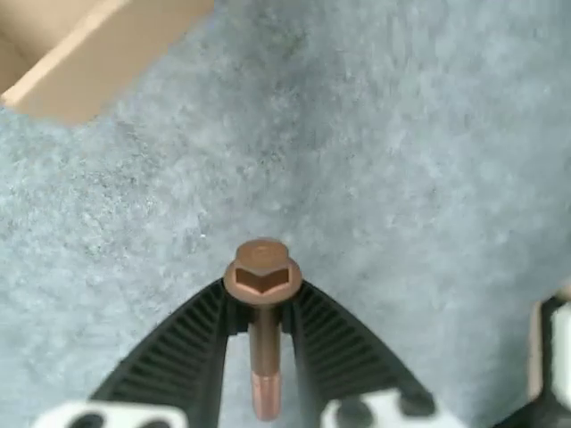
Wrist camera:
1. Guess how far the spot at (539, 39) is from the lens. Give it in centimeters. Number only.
23.9
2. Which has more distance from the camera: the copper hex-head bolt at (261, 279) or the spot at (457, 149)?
spot at (457, 149)
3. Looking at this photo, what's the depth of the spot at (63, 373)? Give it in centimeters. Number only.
26.3
